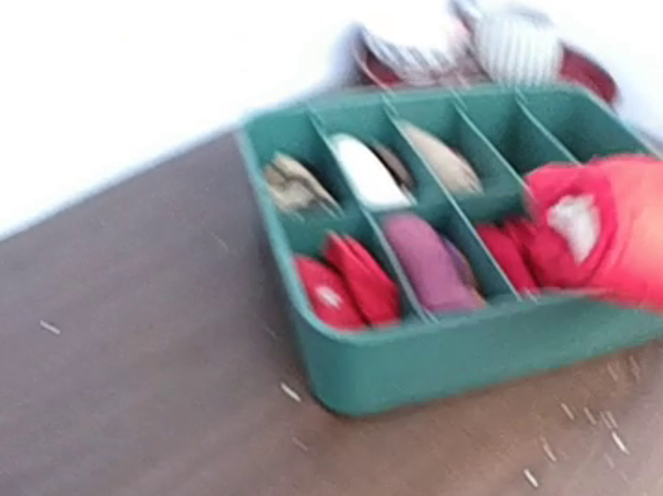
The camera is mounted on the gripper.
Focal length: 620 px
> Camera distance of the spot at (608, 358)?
39.2 centimeters
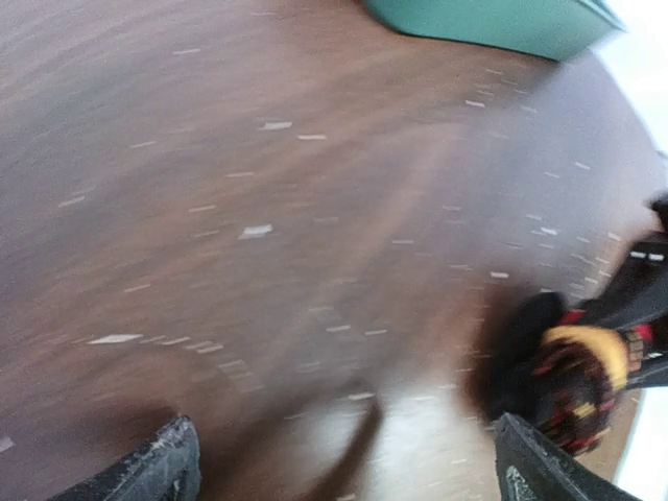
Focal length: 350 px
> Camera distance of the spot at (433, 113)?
17.8 centimeters
